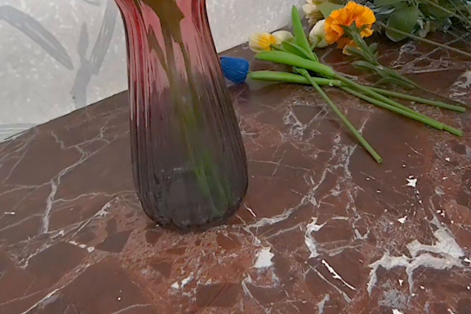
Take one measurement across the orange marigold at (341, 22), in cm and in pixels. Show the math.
Physical size ≈ 7.2 cm
Opposite edges: (324, 26), (374, 15)
Apparent size = √((374 - 324)² + (26 - 15)²) = 51 px
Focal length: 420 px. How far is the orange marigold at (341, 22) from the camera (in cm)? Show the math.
Depth = focal length × physical size / apparent size = 420 × 7.2 / 51 = 59.3 cm
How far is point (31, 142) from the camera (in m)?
0.535
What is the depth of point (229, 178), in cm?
36.0
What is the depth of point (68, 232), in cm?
38.7
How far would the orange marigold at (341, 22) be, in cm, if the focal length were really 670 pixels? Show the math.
Depth = focal length × physical size / apparent size = 670 × 7.2 / 51 = 94.6 cm
